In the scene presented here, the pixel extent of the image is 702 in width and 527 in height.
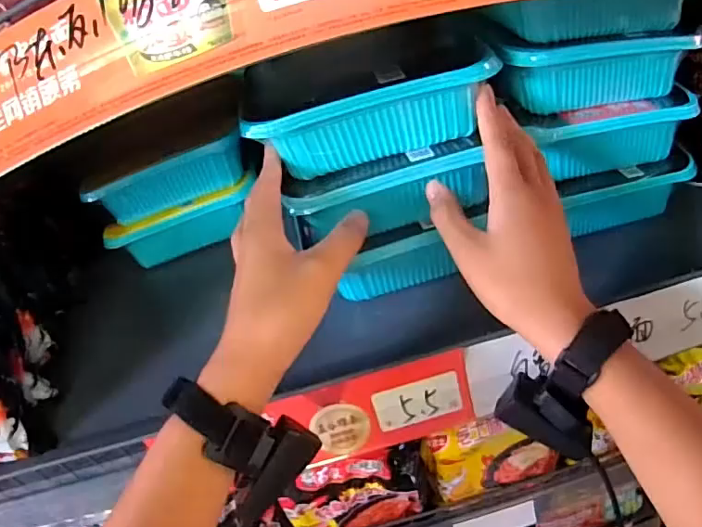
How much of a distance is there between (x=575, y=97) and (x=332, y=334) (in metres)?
0.280

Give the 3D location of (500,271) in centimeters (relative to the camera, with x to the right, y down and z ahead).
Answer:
(9.2, 0.3, 34.7)

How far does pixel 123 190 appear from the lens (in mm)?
543

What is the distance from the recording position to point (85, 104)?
22.4 cm

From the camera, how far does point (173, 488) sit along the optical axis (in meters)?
0.276

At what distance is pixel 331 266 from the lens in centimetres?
34.6

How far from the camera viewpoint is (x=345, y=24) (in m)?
0.227

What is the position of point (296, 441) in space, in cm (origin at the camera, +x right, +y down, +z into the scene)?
(-3.4, 10.9, 33.9)

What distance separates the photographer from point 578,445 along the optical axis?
0.344m

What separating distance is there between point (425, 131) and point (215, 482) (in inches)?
10.64

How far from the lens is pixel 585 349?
1.064ft

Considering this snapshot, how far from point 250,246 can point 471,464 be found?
12.82 inches

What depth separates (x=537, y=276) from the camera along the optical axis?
0.338 meters

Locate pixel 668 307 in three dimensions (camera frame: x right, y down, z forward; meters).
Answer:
(0.255, 0.025, 0.408)

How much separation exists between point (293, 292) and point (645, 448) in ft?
0.784

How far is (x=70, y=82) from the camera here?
0.221 meters
